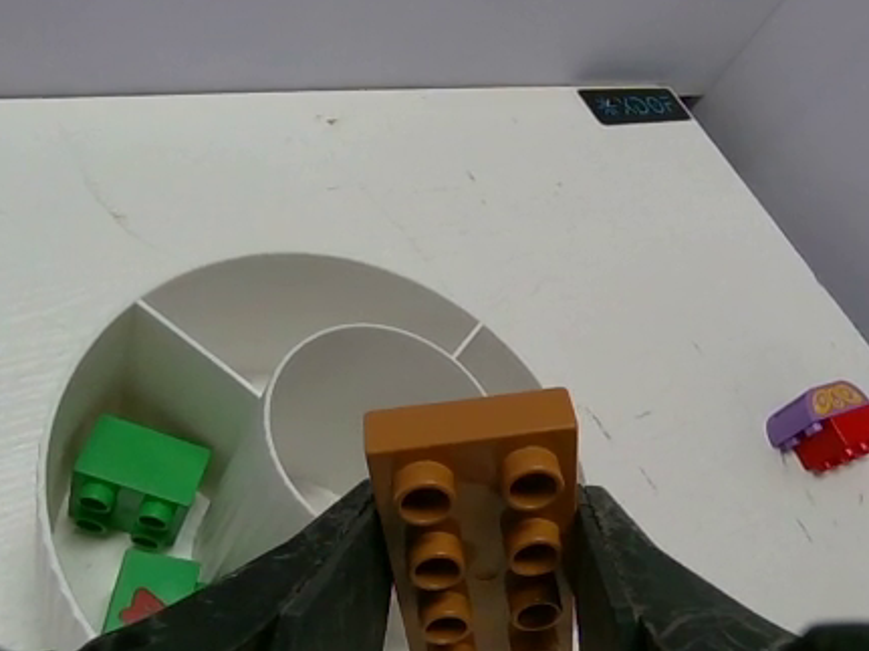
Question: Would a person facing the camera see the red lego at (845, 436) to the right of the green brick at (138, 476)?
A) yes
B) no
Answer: B

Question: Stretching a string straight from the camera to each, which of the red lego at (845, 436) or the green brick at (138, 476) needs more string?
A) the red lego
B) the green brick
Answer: A

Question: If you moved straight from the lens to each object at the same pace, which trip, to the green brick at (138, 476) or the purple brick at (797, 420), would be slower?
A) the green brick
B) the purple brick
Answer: B

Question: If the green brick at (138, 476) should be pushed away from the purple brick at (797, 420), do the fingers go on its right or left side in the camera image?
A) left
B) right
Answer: B

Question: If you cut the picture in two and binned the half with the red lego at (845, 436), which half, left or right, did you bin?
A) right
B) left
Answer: A

